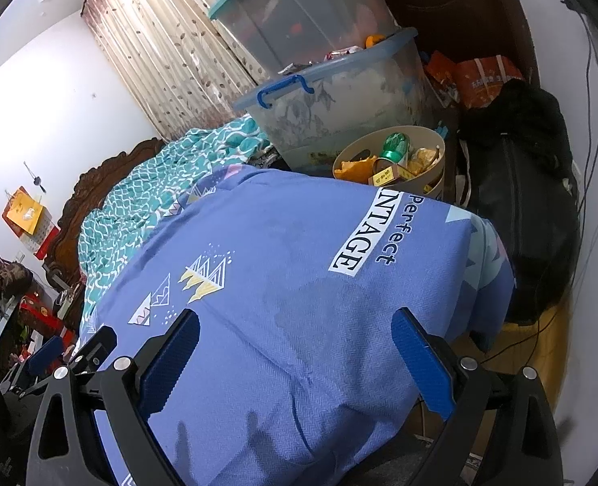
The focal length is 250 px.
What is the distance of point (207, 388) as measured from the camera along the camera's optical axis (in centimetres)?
22.6

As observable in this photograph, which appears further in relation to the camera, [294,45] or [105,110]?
[105,110]

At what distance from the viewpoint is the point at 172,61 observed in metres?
1.300

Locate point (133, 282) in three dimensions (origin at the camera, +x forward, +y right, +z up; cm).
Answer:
(55.3, -44.0, -10.5)

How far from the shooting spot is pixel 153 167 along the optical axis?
1.872m

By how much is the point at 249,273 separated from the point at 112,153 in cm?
253.6

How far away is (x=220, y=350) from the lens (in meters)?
0.258

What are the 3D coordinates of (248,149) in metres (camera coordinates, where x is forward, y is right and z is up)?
(0.776, -0.168, 0.311)

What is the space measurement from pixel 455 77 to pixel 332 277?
1.129 m

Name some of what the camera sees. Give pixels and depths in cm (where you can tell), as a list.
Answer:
- black bag [525,196]
- beige round bin [437,148]
- green can [394,146]: 37.6 cm
- teal quilt [166,176]

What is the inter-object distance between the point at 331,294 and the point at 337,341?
52 mm

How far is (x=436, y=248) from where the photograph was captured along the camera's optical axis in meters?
0.220

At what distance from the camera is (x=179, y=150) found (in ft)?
5.284

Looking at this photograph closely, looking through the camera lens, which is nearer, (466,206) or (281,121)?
(466,206)

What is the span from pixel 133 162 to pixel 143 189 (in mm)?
554

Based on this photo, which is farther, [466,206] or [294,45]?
[466,206]

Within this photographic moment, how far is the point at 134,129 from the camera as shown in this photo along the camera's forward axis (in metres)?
1.968

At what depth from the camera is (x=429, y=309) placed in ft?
0.619
